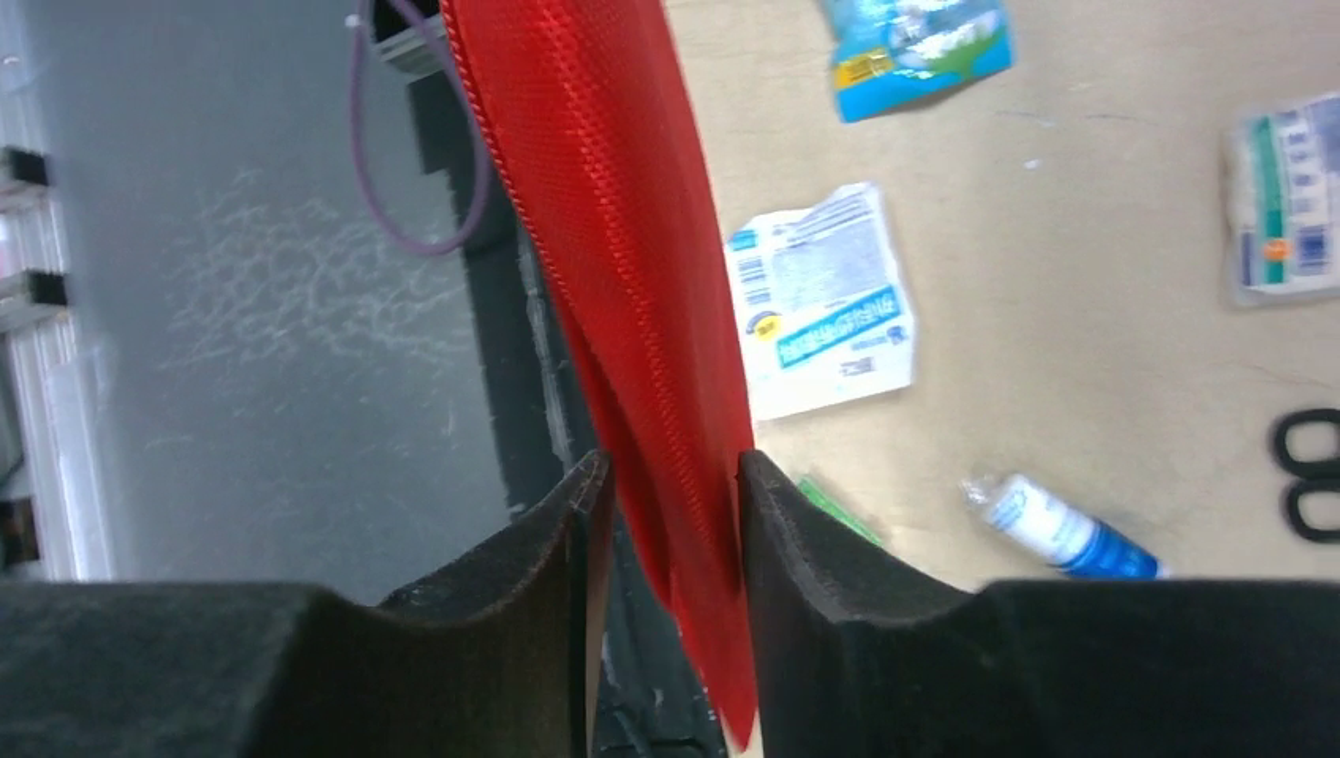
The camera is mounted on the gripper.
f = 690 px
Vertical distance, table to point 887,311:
0.019 m
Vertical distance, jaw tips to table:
0.254 m
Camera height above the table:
0.395 m
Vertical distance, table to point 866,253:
0.018 m
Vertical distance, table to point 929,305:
0.000 m
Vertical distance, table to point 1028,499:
0.029 m
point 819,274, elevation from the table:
0.017 m
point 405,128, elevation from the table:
0.000 m
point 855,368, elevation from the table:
0.016 m
